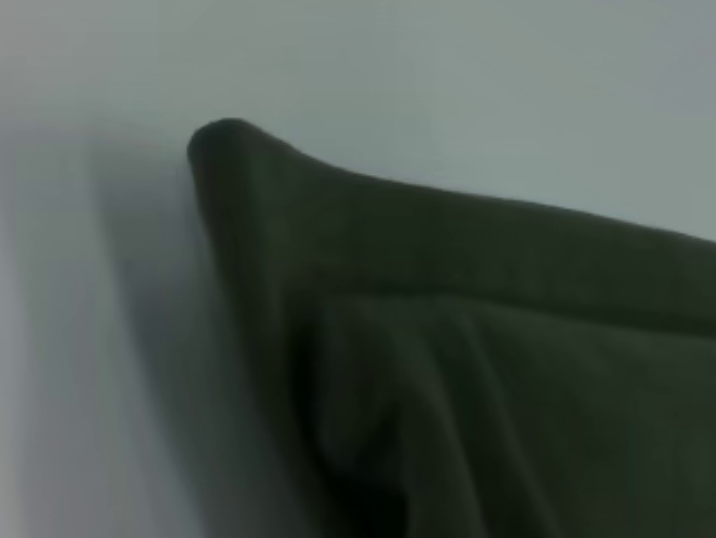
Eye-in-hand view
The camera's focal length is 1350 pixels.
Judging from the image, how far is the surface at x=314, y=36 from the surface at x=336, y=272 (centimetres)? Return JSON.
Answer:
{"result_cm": 5.7}
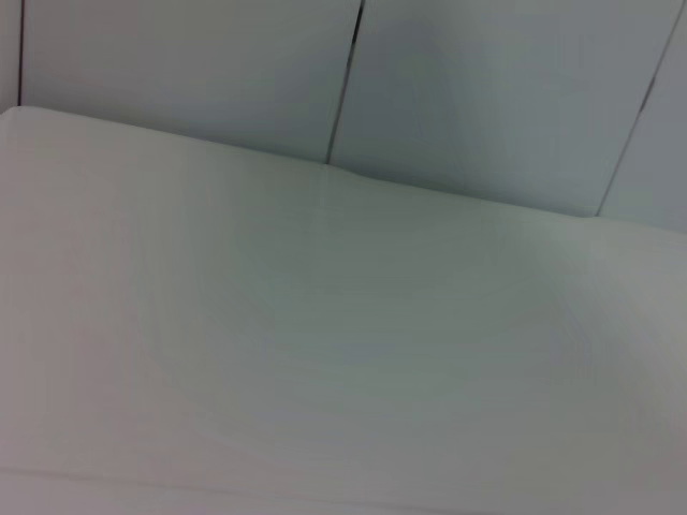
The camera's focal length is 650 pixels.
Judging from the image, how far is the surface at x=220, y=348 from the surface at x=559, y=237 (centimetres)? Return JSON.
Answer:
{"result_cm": 52.8}
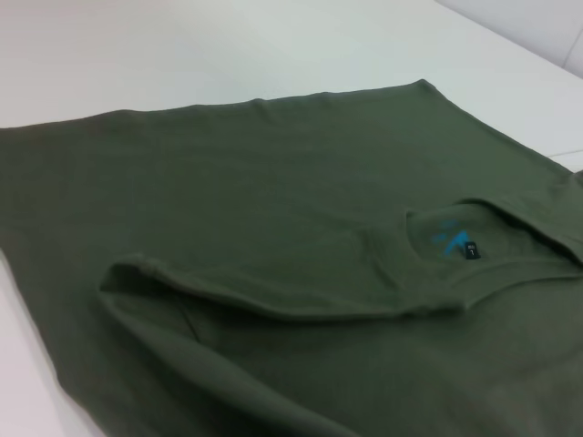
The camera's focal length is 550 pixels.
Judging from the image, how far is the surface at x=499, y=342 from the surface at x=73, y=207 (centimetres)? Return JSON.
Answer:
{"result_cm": 27.9}
